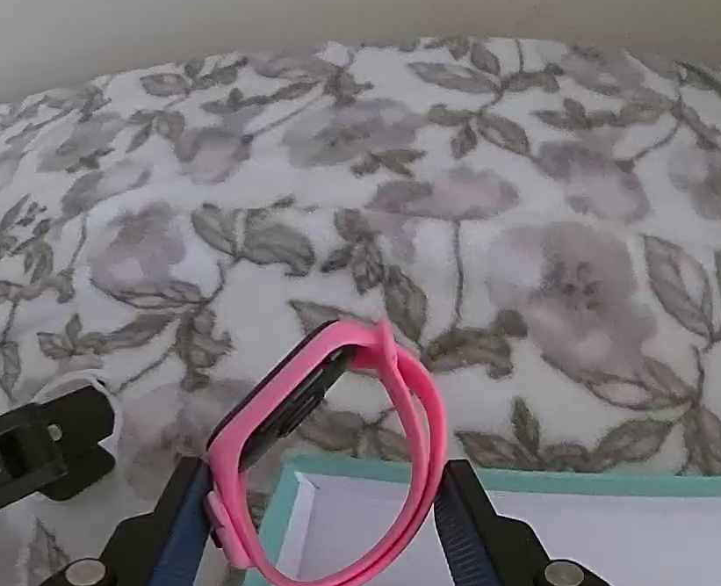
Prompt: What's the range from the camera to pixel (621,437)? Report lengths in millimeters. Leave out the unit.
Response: 173

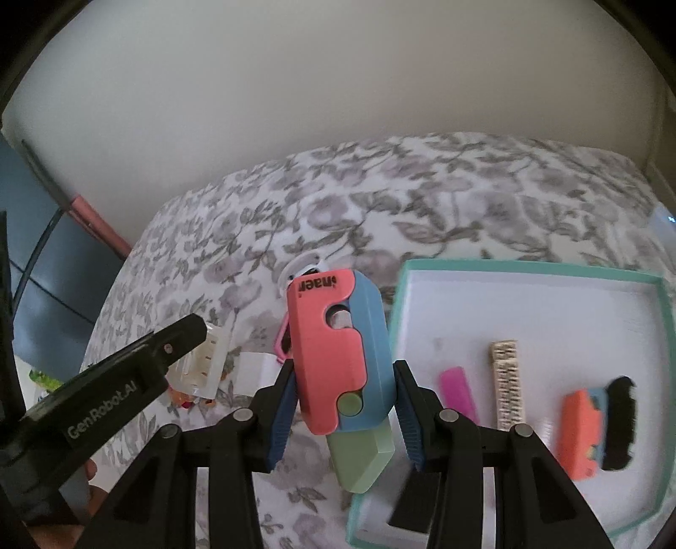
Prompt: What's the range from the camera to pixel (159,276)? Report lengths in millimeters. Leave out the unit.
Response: 429

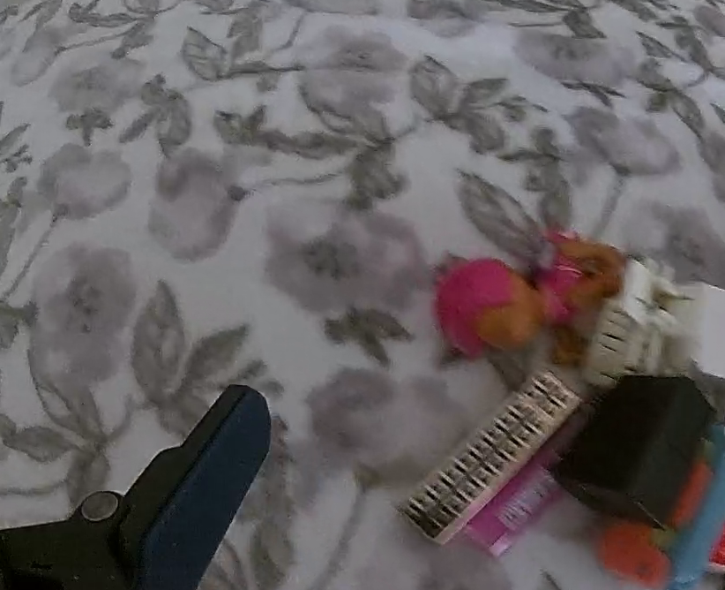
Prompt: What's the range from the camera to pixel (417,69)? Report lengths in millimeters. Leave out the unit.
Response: 279

